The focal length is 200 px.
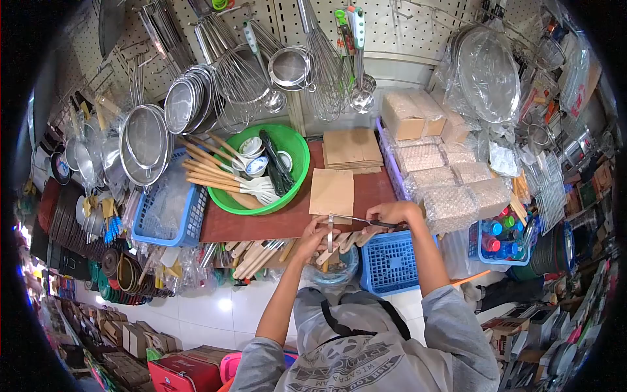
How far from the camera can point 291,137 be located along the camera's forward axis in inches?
25.63

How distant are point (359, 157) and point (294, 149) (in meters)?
0.232

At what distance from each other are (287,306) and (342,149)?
549 millimetres

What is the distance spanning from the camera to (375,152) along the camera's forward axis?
28.35 inches

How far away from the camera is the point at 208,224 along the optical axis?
65.4 centimetres

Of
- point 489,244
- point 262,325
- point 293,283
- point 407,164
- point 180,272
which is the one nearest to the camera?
point 262,325

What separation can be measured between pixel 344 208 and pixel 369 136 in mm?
349

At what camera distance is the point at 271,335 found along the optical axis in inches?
13.53

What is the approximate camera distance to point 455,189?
1.418 feet

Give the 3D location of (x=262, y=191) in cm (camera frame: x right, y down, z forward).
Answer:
(-19.3, -2.0, 63.5)

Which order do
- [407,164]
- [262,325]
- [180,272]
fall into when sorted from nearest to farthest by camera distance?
[262,325] → [407,164] → [180,272]

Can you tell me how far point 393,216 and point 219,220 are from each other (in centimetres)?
58.2

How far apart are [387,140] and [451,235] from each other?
0.750 meters

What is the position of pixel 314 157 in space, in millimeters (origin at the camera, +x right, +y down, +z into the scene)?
(-29, -157, 775)

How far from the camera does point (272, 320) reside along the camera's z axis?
37.1cm

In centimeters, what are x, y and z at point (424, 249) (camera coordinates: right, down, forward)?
(22.2, 11.2, 38.4)

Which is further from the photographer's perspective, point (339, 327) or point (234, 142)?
point (234, 142)

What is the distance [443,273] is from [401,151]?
1.142 feet

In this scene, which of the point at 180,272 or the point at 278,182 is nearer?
the point at 278,182

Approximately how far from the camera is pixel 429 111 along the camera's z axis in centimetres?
48.7

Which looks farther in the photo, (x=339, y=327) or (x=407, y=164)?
(x=407, y=164)

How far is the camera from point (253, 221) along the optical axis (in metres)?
0.653

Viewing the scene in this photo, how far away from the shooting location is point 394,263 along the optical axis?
1.028m
